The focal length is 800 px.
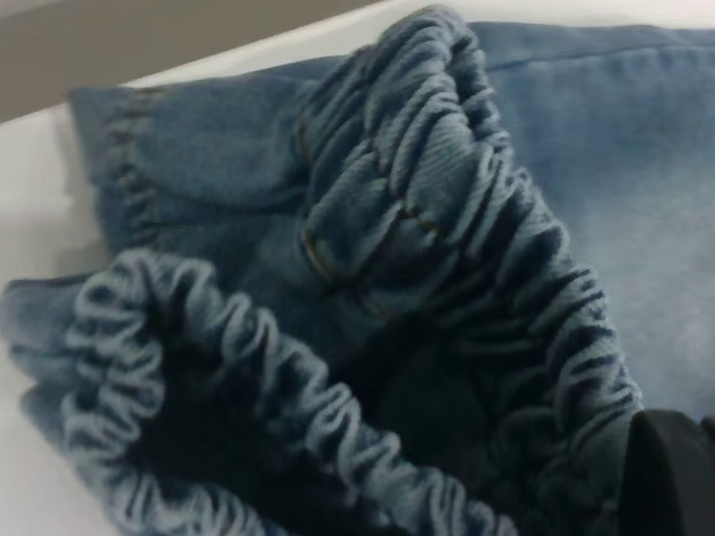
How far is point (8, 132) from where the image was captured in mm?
260

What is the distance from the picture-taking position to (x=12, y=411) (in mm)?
250

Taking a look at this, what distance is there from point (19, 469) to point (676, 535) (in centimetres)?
21.0

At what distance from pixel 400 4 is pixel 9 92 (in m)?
0.154

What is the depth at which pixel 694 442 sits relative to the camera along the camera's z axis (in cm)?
11.1

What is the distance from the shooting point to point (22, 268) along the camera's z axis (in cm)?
25.8

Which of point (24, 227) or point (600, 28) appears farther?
point (600, 28)

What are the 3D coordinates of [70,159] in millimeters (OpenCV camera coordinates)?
(-94, -35, 270)

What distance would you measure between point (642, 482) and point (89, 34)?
0.244 metres

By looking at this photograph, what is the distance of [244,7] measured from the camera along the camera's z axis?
0.307 meters

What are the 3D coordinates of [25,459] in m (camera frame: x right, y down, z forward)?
(-0.101, 0.058, 0.249)

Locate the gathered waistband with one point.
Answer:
(484, 269)

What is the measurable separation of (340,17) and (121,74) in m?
0.089

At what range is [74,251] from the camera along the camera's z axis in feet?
0.870

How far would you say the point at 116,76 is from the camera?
0.929 feet

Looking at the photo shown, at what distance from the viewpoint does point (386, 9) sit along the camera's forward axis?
1.085ft
